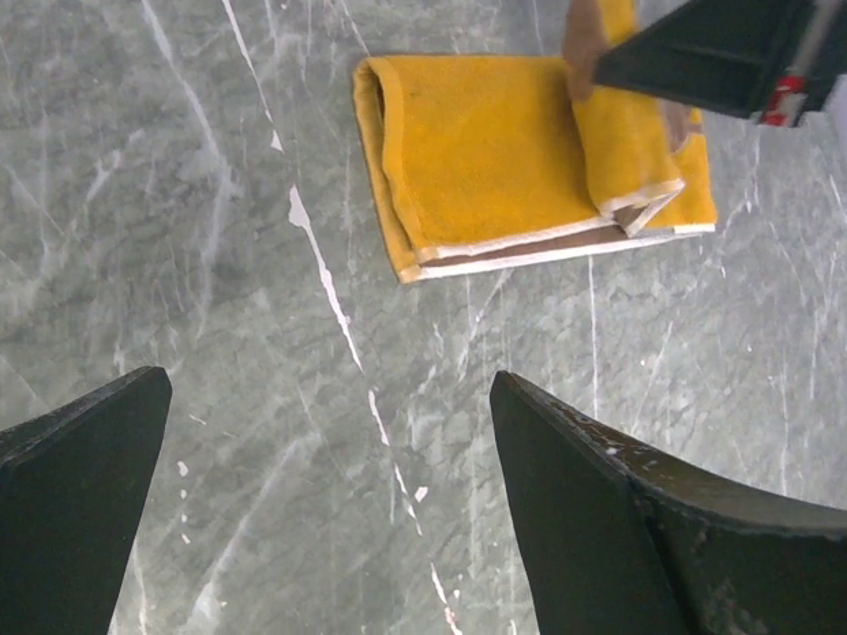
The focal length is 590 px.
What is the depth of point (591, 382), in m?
0.386
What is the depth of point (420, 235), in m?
0.312
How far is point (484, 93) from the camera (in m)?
0.345
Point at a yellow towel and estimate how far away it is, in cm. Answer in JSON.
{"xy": [475, 161], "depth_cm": 33.6}
